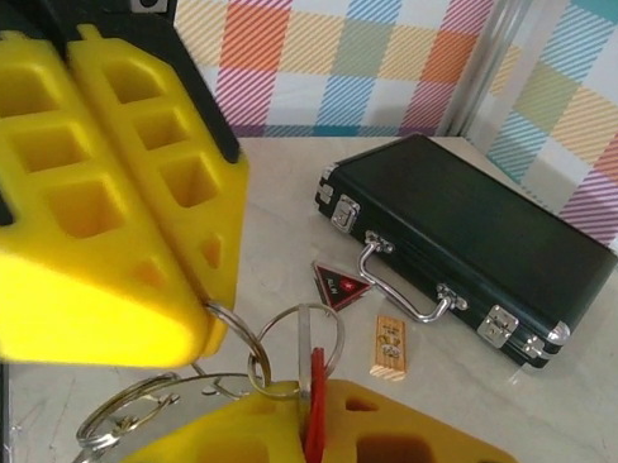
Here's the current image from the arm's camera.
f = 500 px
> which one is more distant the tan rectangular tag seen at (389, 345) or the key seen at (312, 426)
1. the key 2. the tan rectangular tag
2
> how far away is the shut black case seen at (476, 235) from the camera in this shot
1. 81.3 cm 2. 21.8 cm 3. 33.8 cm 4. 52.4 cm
4
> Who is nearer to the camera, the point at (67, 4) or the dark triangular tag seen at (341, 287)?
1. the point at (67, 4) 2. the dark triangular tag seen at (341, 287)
1
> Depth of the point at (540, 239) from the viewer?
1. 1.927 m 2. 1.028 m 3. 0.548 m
3
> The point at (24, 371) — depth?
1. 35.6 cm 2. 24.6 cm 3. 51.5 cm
1
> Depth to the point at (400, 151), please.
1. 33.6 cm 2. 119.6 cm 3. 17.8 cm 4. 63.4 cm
4
